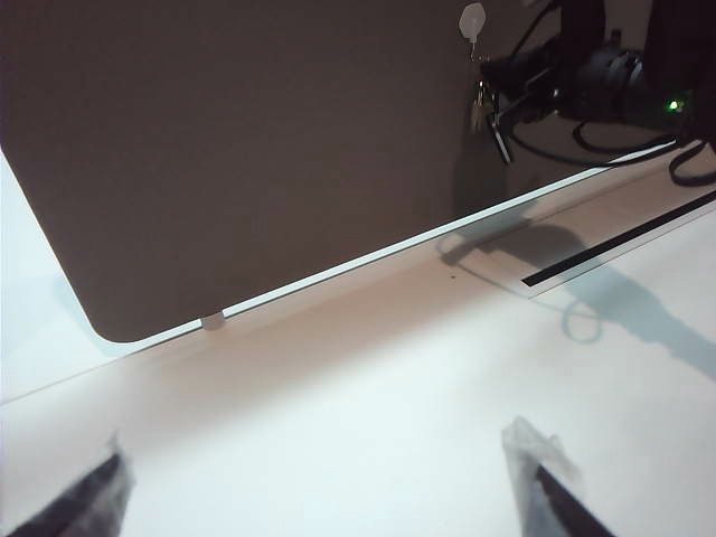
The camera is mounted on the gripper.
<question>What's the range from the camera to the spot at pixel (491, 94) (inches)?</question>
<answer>20.4 inches</answer>
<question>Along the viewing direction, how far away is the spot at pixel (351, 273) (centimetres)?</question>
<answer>60.6 centimetres</answer>
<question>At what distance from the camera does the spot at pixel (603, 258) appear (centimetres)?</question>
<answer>60.5 centimetres</answer>
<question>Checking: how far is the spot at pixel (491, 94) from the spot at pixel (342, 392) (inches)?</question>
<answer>13.0 inches</answer>
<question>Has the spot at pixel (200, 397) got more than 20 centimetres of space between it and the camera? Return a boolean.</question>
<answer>True</answer>
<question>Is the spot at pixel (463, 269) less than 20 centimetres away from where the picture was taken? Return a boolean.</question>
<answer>False</answer>
